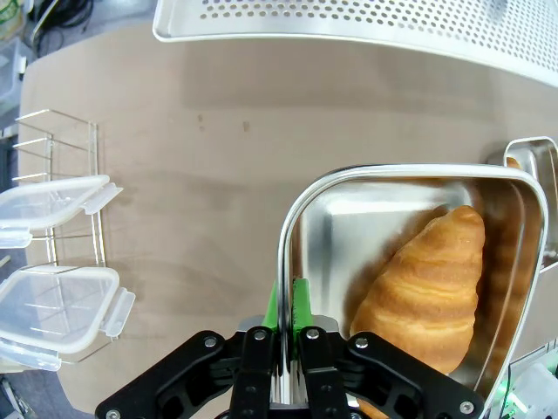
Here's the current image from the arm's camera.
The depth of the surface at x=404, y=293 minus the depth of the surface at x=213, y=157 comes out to -228mm.
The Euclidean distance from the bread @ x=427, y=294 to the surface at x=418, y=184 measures 60mm.
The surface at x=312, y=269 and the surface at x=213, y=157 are 242mm apart.
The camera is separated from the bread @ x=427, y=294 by 141mm.
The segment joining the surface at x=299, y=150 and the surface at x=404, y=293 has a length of 257mm.
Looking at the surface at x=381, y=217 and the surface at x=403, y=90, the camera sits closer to the surface at x=381, y=217.
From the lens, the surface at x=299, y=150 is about 371mm away.
